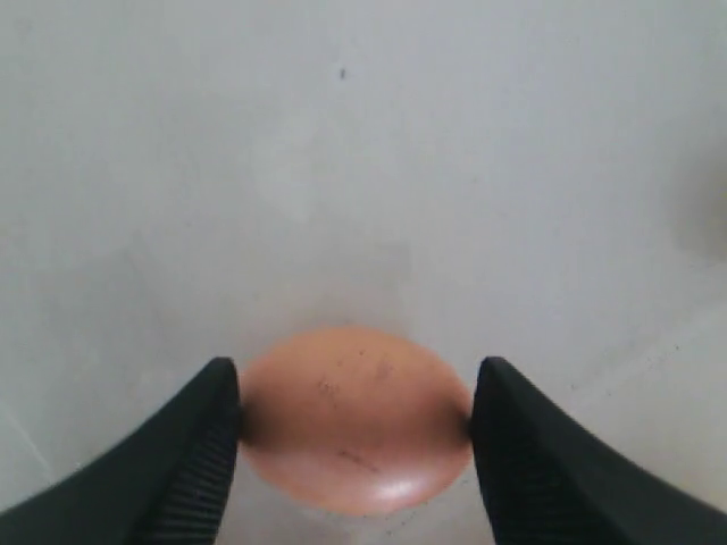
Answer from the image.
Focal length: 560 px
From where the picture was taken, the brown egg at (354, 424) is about 11.0 cm away.
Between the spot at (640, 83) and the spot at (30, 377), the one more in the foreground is the spot at (30, 377).
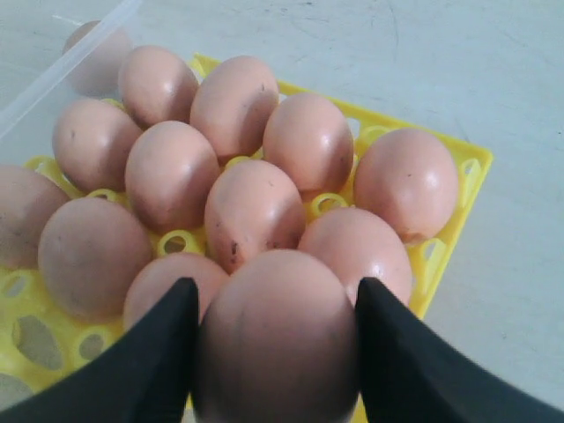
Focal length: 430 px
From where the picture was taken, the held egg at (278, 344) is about 9.1 cm away.
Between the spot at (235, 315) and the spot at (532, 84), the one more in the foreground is the spot at (235, 315).
